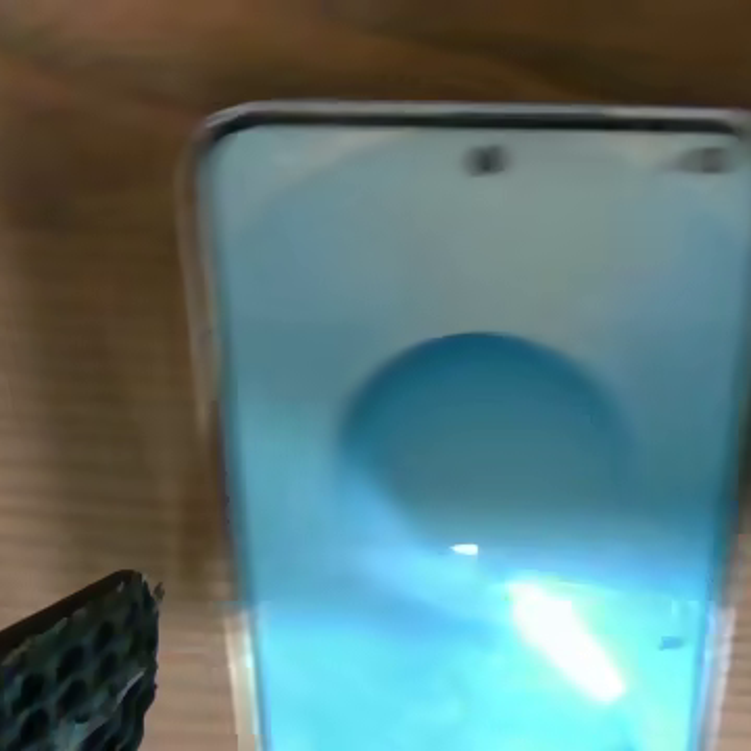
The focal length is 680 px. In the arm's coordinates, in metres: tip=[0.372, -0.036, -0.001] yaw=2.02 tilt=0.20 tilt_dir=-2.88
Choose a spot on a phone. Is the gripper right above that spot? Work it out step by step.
Phone: at (487, 272)
Going straight down, the gripper lands at: (469, 616)
Error right in the image ≈ 0.001 m
Error up in the image ≈ 0.048 m
Image right, in the arm's axes = (cos(yaw), sin(yaw)) = (cos(2.02), sin(2.02)) = (-0.434, 0.901)
Image up, in the arm's axes = (-sin(yaw), cos(yaw)) = (-0.901, -0.434)
Move = error right × image right + error up × image up = 0.001 × (-0.434, 0.901) + 0.048 × (-0.901, -0.434) = (-0.044, -0.020) m
Target = tip + move = (0.372, -0.036) + (-0.044, -0.020) = (0.328, -0.056) m
Distance to move = √((-0.044)² + (-0.020)²) = 0.048 m
Lined up (within 0.02 m)? 0.048 ≥ 0.02, so no
